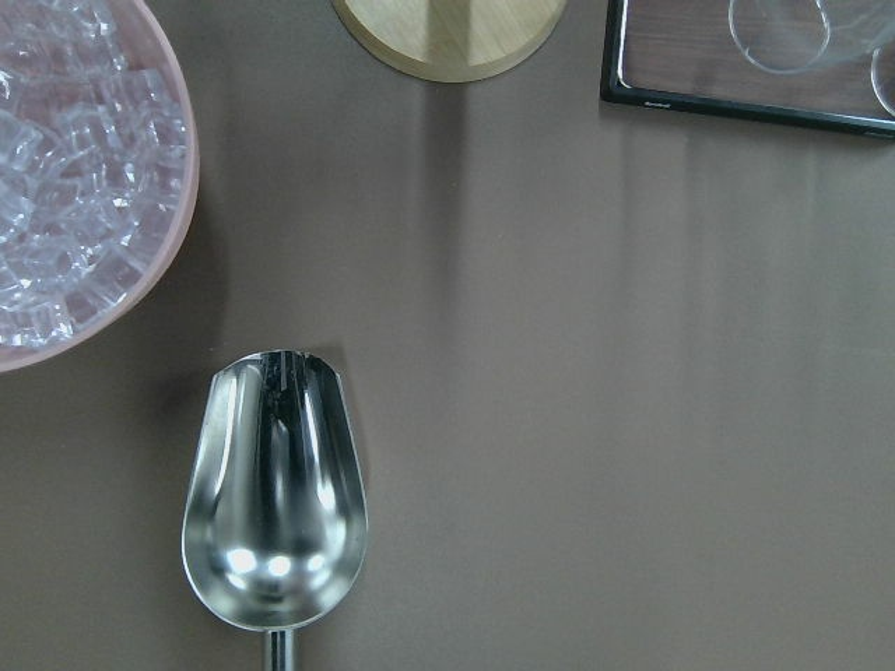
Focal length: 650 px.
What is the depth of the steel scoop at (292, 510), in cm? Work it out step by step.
Physical size ~ 9.6 cm
Edges: (185, 510), (367, 510)
Apparent size = 367 - 185 = 182 px
Distance from the camera = focal length * physical size / apparent size = 650 * 9.6 / 182 = 34.3 cm
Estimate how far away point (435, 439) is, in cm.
38.9
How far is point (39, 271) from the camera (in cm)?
30.2
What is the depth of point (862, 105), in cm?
40.5
